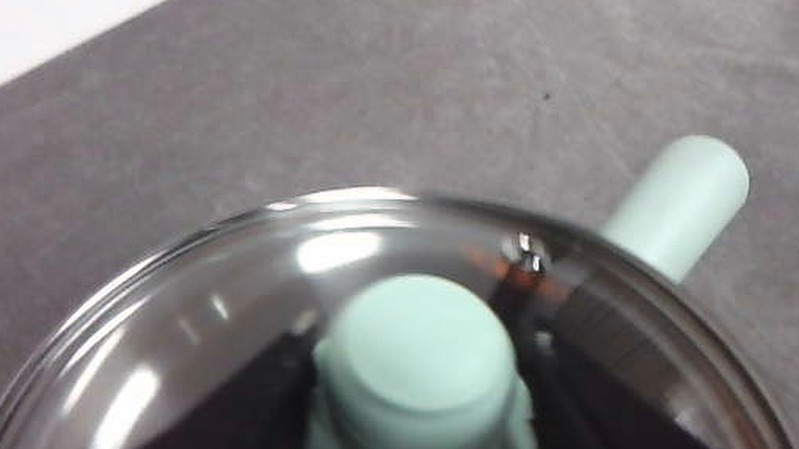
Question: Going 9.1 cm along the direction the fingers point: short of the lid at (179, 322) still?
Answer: No

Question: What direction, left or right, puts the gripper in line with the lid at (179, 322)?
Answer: Left

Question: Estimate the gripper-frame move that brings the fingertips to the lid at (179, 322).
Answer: 5.9 cm to the left, 2.4 cm down and 4.3 cm forward

